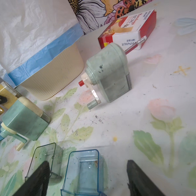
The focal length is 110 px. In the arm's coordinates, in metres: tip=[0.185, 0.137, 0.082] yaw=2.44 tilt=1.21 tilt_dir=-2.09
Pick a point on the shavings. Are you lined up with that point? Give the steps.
Shavings: pixel (98, 117)
Spot straight below the gripper: (112, 179)
Error right in the image ≈ -0.016 m
Error up in the image ≈ 0.100 m
Image right, in the arm's axes = (cos(yaw), sin(yaw)) = (cos(2.44), sin(2.44)) = (-0.764, 0.645)
Image up, in the arm's axes = (-sin(yaw), cos(yaw)) = (-0.645, -0.764)
Move = error right × image right + error up × image up = -0.016 × (-0.764, 0.645) + 0.100 × (-0.645, -0.764) = (-0.052, -0.087) m
Goal = tip + move = (0.185, 0.137) + (-0.052, -0.087) = (0.133, 0.050) m
Length of the move = √((-0.052)² + (-0.087)²) = 0.101 m
Lined up (within 0.02 m)? 0.101 ≥ 0.02, so no
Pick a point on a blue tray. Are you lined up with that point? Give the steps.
Blue tray: pixel (84, 171)
Spot straight below the gripper: (112, 179)
Error right in the image ≈ -0.043 m
Error up in the image ≈ 0.012 m
Image right, in the arm's axes = (cos(yaw), sin(yaw)) = (cos(2.44), sin(2.44)) = (-0.764, 0.645)
Image up, in the arm's axes = (-sin(yaw), cos(yaw)) = (-0.645, -0.764)
Move = error right × image right + error up × image up = -0.043 × (-0.764, 0.645) + 0.012 × (-0.645, -0.764) = (0.025, -0.037) m
Goal = tip + move = (0.185, 0.137) + (0.025, -0.037) = (0.210, 0.100) m
Length of the move = √(0.025² + (-0.037)²) = 0.045 m
Lined up (within 0.02 m)? 0.045 ≥ 0.02, so no
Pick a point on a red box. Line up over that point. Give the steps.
Red box: pixel (128, 29)
Spot straight below the gripper: (112, 179)
Error right in the image ≈ 0.095 m
Error up in the image ≈ 0.304 m
Image right, in the arm's axes = (cos(yaw), sin(yaw)) = (cos(2.44), sin(2.44)) = (-0.764, 0.645)
Image up, in the arm's axes = (-sin(yaw), cos(yaw)) = (-0.645, -0.764)
Move = error right × image right + error up × image up = 0.095 × (-0.764, 0.645) + 0.304 × (-0.645, -0.764) = (-0.269, -0.171) m
Goal = tip + move = (0.185, 0.137) + (-0.269, -0.171) = (-0.084, -0.034) m
Length of the move = √((-0.269)² + (-0.171)²) = 0.319 m
Lined up already (within 0.02 m)? 0.319 ≥ 0.02, so no
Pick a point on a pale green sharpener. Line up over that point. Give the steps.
Pale green sharpener: pixel (108, 76)
Spot straight below the gripper: (112, 179)
Error right in the image ≈ 0.026 m (as if seen from straight overhead; perspective puts the point's pixel left of the landing spot)
Error up in the image ≈ 0.129 m
Image right, in the arm's axes = (cos(yaw), sin(yaw)) = (cos(2.44), sin(2.44)) = (-0.764, 0.645)
Image up, in the arm's axes = (-sin(yaw), cos(yaw)) = (-0.645, -0.764)
Move = error right × image right + error up × image up = 0.026 × (-0.764, 0.645) + 0.129 × (-0.645, -0.764) = (-0.103, -0.082) m
Goal = tip + move = (0.185, 0.137) + (-0.103, -0.082) = (0.082, 0.055) m
Length of the move = √((-0.103)² + (-0.082)²) = 0.132 m
Lined up already (within 0.02 m)? 0.132 ≥ 0.02, so no
